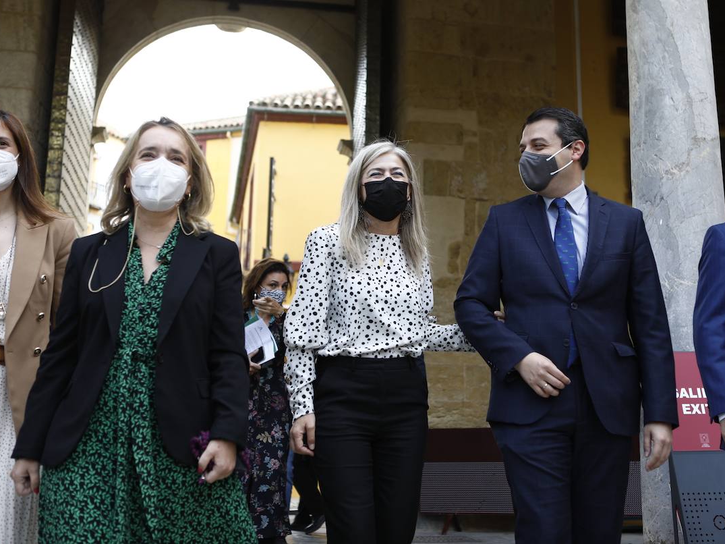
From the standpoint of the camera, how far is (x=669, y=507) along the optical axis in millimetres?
4532

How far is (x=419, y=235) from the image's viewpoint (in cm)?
345

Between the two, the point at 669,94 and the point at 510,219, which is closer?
the point at 510,219

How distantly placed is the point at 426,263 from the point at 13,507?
166cm

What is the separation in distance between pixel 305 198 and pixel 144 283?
23166mm

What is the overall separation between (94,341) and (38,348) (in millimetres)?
488

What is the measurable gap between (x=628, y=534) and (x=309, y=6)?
23.5 feet

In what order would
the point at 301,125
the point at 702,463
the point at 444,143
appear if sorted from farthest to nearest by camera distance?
the point at 301,125 > the point at 444,143 > the point at 702,463

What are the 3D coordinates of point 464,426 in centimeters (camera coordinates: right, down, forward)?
(89, 134, 786)

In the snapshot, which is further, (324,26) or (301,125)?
(301,125)

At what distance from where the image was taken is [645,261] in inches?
120

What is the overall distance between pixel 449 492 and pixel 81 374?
4.81m

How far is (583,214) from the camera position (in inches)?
124

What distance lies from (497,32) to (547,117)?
224 inches

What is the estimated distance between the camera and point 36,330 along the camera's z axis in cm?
296

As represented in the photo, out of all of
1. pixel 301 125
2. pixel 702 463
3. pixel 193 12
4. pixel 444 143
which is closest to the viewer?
pixel 702 463

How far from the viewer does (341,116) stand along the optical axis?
2595 centimetres

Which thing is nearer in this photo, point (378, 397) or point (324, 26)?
point (378, 397)

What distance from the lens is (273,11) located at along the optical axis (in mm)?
11013

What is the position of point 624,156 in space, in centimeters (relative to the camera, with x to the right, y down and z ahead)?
(260, -114, 896)

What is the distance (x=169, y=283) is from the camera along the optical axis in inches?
103

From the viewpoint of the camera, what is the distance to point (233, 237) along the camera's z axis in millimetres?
39072

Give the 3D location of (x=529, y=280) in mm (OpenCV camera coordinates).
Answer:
(555, 28, 2997)
